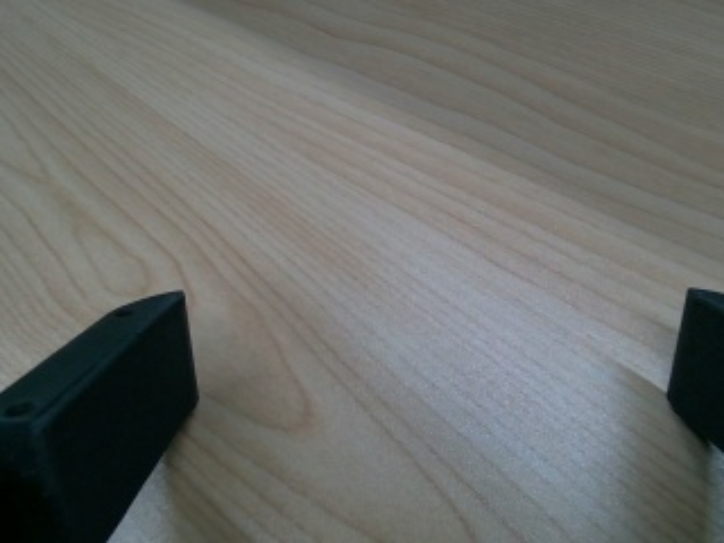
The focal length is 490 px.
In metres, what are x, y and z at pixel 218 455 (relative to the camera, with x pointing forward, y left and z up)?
(0.098, 0.028, -0.036)

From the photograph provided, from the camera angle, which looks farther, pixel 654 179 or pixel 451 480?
pixel 654 179

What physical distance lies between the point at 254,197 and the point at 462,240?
0.240 feet

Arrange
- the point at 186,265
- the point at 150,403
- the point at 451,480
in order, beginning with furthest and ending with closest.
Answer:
the point at 186,265
the point at 451,480
the point at 150,403

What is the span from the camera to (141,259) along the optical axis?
0.158 metres

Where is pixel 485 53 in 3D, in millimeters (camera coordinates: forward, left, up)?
(224, -57, 101)

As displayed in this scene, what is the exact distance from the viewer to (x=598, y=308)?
141 mm

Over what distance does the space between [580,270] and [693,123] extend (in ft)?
0.323

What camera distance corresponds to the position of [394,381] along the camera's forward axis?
0.427ft

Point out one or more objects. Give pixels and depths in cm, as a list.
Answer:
- table (381,227): 16.3 cm

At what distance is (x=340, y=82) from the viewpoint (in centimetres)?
21.2

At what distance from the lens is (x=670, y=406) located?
0.101 m

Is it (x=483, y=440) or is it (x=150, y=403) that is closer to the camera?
(x=150, y=403)

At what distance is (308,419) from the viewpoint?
125 mm

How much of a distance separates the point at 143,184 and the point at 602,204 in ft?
0.531

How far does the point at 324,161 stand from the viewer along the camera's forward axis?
7.18 inches

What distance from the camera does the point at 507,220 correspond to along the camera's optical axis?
163mm

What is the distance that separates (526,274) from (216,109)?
13.9 centimetres
